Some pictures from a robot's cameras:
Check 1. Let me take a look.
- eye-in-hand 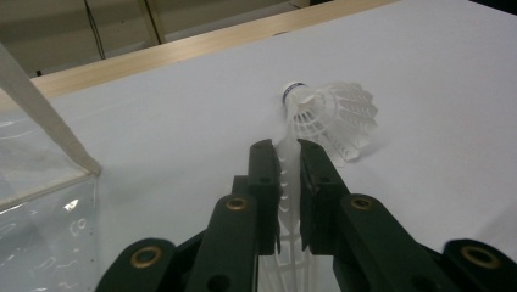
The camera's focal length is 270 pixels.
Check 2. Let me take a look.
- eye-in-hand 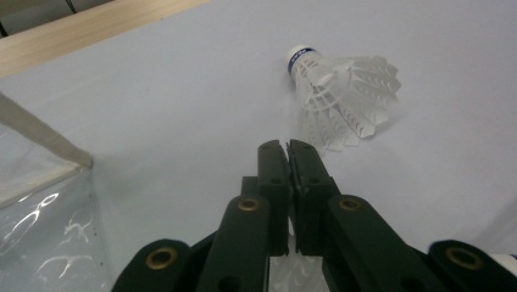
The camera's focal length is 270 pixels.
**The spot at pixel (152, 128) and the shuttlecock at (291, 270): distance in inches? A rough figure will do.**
6

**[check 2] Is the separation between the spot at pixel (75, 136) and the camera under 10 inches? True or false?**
true

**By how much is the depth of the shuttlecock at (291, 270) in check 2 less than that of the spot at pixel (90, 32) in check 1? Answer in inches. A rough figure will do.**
41

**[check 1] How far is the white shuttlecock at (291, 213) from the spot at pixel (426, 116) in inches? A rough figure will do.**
7

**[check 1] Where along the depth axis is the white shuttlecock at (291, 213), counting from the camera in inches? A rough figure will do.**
4

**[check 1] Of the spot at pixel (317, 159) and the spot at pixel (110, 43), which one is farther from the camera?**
spot at pixel (110, 43)

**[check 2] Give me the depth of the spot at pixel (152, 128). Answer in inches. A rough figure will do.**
7

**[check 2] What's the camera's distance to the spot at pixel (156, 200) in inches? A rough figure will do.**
6

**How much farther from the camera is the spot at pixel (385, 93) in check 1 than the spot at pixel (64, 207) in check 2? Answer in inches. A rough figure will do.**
3

